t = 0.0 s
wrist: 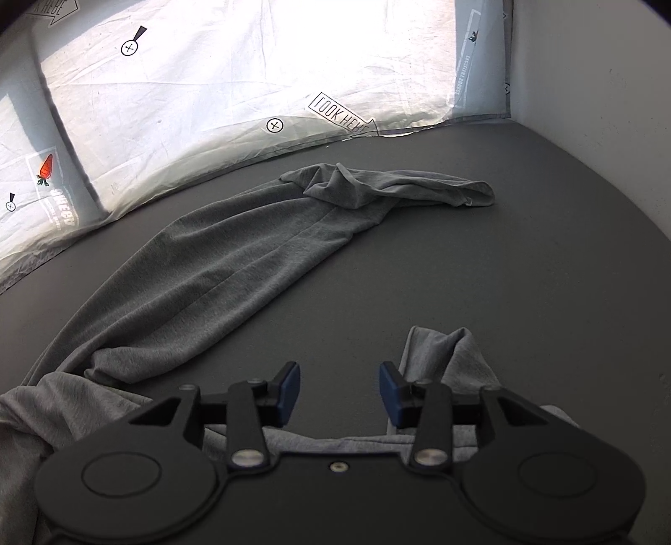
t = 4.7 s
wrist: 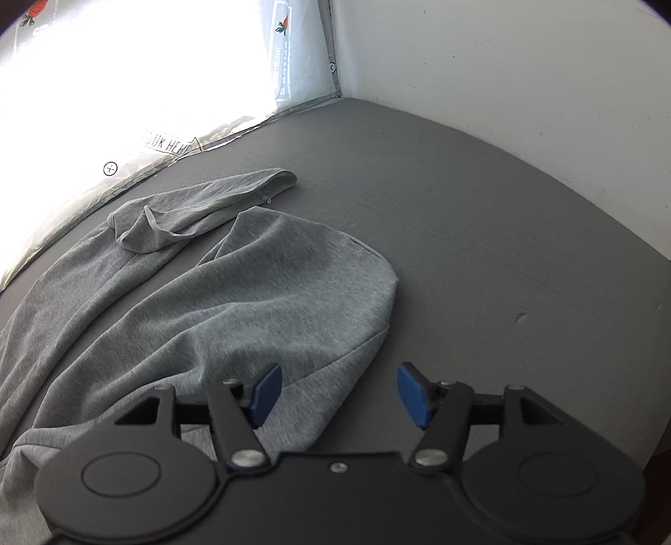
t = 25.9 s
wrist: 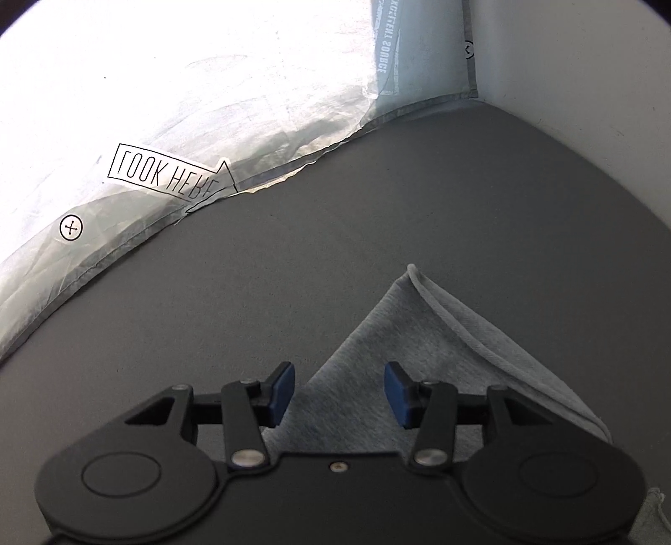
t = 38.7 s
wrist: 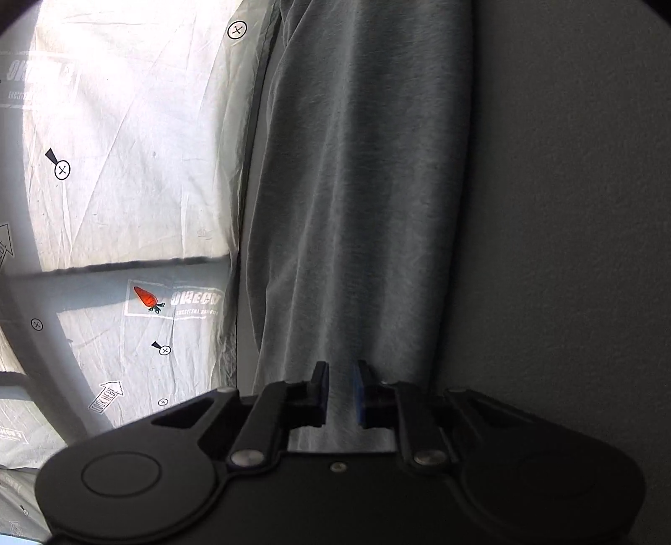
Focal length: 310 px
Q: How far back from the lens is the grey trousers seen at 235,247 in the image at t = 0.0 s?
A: The distance between the lens and the grey trousers seen at 235,247 in the image at t = 0.0 s is 35.7 cm.
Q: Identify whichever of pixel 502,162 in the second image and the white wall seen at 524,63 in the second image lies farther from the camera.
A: Between pixel 502,162 in the second image and the white wall seen at 524,63 in the second image, the one lying at greater depth is pixel 502,162 in the second image.
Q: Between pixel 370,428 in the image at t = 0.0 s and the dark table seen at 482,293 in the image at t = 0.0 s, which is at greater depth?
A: Comparing pixel 370,428 in the image at t = 0.0 s with the dark table seen at 482,293 in the image at t = 0.0 s, the object at greater depth is the dark table seen at 482,293 in the image at t = 0.0 s.
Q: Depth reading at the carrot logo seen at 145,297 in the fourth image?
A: Along the camera's viewing axis, the carrot logo seen at 145,297 in the fourth image is 46.5 cm out.
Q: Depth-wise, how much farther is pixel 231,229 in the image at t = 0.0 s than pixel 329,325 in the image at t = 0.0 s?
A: The distance from the camera to pixel 231,229 in the image at t = 0.0 s exceeds that to pixel 329,325 in the image at t = 0.0 s by 8.4 cm.
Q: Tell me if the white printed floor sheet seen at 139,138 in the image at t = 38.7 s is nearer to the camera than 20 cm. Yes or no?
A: no
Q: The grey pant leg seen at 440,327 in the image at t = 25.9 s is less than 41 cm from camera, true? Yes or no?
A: yes
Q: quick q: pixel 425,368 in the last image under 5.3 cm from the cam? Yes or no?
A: no
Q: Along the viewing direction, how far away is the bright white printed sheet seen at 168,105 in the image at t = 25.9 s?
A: The camera is separated from the bright white printed sheet seen at 168,105 in the image at t = 25.9 s by 20.9 cm.
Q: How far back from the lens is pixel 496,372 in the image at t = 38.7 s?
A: Relative to the camera, pixel 496,372 in the image at t = 38.7 s sits at a depth of 9.6 cm.
